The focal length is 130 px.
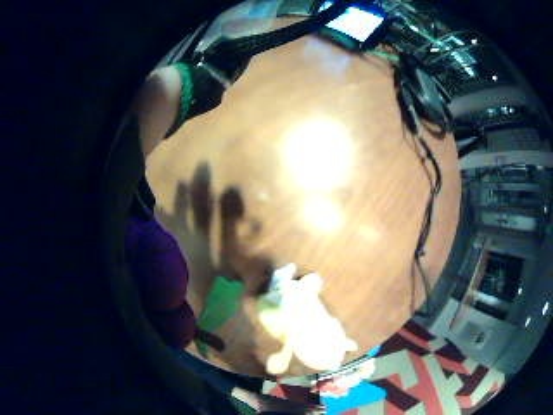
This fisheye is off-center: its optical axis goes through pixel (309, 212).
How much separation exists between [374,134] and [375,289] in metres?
0.174

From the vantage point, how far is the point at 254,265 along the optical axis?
0.094 m

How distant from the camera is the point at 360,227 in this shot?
0.116 m

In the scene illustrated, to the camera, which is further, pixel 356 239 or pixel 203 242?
pixel 356 239

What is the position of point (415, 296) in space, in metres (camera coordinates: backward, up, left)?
(-0.145, -0.136, -0.170)

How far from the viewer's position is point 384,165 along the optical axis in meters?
0.123

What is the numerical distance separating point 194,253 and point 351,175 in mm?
152

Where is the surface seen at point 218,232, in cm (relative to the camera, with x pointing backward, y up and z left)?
(-8.7, -1.6, 7.0)

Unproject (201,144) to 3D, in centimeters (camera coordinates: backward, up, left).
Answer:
(-8.3, 5.9, 9.5)

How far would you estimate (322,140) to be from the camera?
0.107 m

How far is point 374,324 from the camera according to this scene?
128 mm

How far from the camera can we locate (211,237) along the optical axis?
0.280 feet

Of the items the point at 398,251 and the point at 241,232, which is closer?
the point at 241,232

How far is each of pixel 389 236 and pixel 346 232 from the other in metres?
0.055

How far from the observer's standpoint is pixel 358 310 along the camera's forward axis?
0.392 feet

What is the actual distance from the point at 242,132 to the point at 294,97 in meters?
0.062

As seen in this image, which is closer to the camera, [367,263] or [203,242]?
[203,242]

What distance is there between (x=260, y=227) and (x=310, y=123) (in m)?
0.100

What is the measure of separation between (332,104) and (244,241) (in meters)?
0.154

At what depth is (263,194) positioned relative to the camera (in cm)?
9.7

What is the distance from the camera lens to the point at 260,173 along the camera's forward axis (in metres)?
0.096
